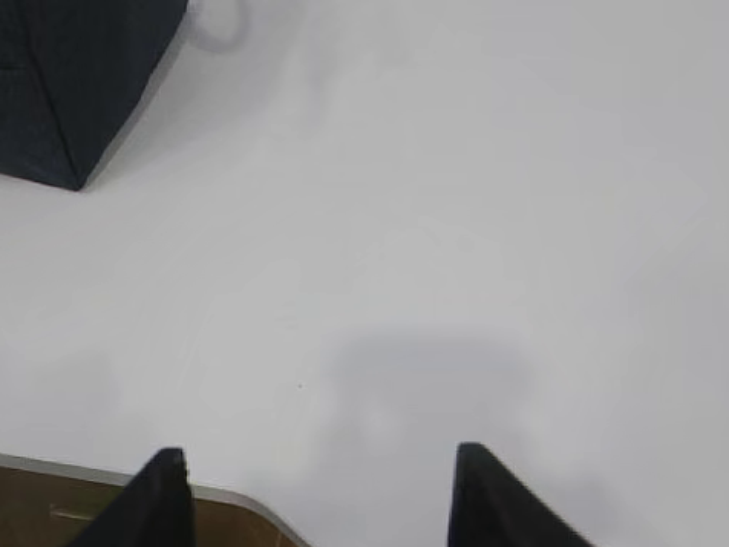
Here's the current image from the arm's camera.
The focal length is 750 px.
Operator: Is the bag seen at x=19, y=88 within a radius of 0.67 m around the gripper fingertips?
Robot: Yep.
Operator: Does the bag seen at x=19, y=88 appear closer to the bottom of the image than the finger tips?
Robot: Nope.
